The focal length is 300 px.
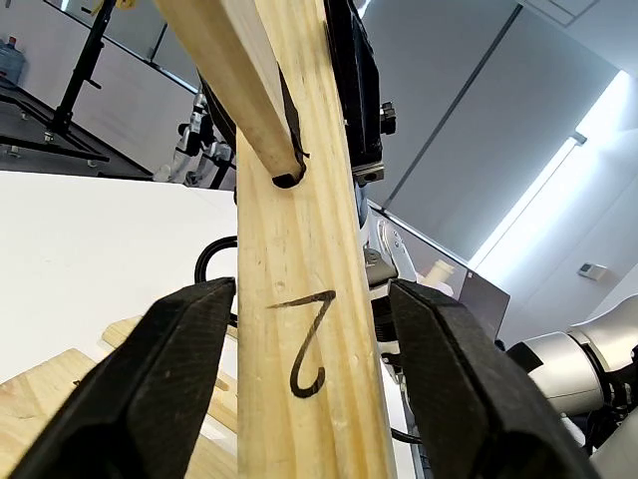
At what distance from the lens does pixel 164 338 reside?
6.3 centimetres

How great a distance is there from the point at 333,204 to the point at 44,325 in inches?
12.38

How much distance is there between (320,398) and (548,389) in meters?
0.29

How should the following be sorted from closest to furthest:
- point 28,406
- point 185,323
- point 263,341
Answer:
point 185,323 < point 263,341 < point 28,406

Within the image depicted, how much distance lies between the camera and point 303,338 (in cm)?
9.1

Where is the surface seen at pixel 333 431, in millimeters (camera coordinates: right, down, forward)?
(4, 45, 80)

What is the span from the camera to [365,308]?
91 mm

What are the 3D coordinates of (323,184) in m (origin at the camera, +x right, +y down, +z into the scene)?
(0.002, -0.027, 0.105)

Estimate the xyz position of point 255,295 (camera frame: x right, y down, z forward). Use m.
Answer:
(-0.021, 0.011, 0.098)

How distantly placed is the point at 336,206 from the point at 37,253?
1.313 feet

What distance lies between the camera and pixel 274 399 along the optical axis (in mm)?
87

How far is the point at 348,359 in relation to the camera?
0.282 ft

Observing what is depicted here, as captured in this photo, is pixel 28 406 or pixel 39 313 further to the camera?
pixel 39 313

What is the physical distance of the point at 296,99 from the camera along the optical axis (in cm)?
11.5

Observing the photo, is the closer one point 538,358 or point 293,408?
point 293,408

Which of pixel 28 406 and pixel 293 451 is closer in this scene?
pixel 293 451

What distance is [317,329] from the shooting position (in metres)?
0.09

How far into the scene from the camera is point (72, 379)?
22.1 cm

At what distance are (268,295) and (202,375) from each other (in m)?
0.03

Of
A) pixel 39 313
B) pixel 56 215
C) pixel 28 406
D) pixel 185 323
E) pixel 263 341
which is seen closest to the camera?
pixel 185 323

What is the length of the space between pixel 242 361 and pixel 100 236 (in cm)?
45.2

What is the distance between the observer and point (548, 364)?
27.7 centimetres

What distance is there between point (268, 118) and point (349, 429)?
0.08 m
